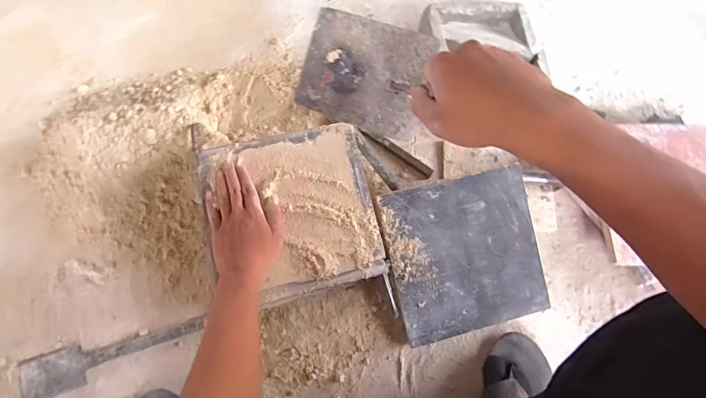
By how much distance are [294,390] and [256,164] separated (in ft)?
1.184

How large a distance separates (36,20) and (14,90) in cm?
15.6

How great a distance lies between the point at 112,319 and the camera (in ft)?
2.060

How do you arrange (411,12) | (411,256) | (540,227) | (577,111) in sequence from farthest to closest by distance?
(411,12) > (540,227) > (411,256) > (577,111)

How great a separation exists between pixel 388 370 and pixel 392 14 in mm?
675

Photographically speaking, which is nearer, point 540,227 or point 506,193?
point 506,193

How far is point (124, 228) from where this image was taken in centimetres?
65.3

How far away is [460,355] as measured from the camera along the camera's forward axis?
652 mm

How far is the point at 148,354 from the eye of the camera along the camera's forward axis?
60.9cm

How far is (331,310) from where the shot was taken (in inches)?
25.41

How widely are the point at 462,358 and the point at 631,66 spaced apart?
2.160 feet

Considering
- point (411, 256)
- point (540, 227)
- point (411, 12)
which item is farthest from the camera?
point (411, 12)

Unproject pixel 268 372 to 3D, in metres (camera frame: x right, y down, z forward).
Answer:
(-0.134, 0.273, 0.622)

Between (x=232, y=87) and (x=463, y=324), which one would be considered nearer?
(x=463, y=324)

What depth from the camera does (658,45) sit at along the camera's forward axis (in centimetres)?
81.2

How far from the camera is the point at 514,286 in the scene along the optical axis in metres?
0.654

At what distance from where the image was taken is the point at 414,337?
2.082 feet

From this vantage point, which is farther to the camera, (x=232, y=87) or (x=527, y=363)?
(x=232, y=87)

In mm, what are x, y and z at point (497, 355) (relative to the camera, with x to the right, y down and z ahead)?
(229, 248, 631)

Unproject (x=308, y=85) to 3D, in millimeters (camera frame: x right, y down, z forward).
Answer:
(-48, -121, 412)

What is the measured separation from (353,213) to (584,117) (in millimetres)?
353

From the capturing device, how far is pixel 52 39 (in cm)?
77.0

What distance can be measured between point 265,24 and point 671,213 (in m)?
0.756
